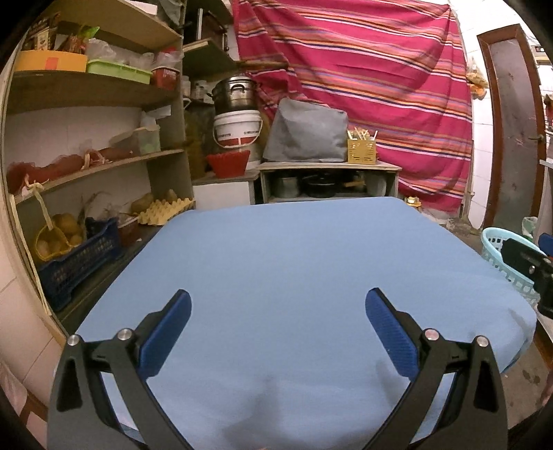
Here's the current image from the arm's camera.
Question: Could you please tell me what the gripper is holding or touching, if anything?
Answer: The gripper does not appear to be holding anything.

Question: What's the distance from my viewpoint to the surface at 335,233 (millimeters)?
Answer: 435 mm.

Question: By what amount is the surface at 326,189 deeper than the surface at 255,385 (millimeters)?
Answer: 995 mm.

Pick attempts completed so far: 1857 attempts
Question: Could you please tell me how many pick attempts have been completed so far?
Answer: 1857 attempts

Question: Could you estimate how far the table at 294,270 is from the camera (millimeters)?
Answer: 330 mm.

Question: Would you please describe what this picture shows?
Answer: A black gripper is held in front of a large table with a plain pale blue top, in a room with cluttered shelves on the left and a striped red cloth hanging at the back.

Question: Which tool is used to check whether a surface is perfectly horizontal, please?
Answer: A spirit level

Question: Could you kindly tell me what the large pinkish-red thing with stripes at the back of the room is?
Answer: It is a striped cloth hanging like a curtain.

